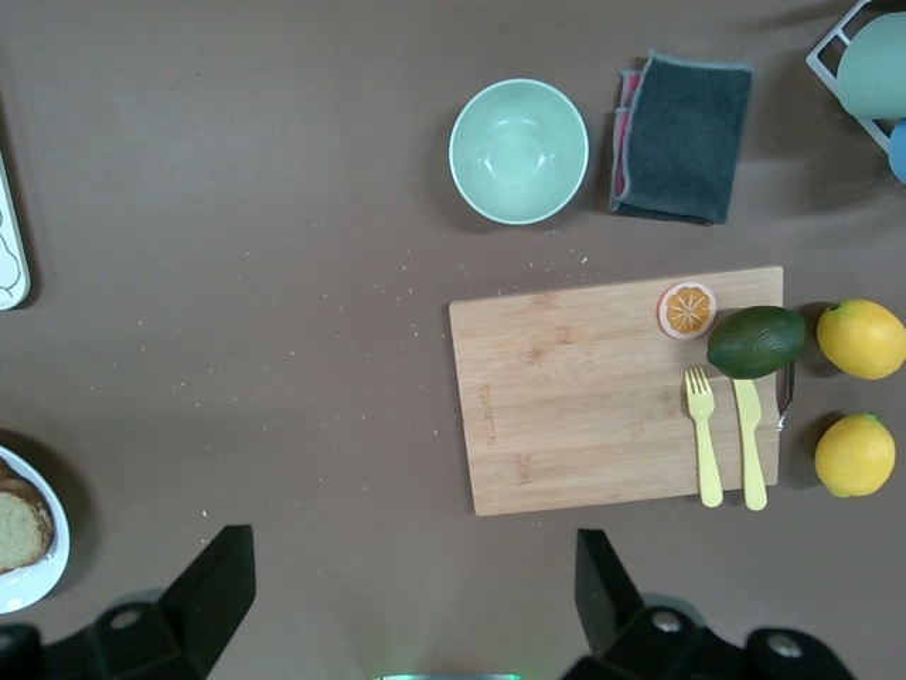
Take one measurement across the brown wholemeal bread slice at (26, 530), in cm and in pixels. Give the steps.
Physical span ~ 9.1 cm
Endpoints: (26, 482), (26, 564)
Span in pixels = 564 - 482 = 82 px
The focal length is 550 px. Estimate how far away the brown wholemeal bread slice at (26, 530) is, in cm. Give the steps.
Depth = focal length * physical span / span in pixels = 550 * 9.1 / 82 = 61.0 cm
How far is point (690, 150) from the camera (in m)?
0.501
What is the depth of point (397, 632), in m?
0.657
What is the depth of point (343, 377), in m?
0.581
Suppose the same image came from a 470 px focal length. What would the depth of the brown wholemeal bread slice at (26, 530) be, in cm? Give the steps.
Depth = focal length * physical span / span in pixels = 470 * 9.1 / 82 = 52.2 cm
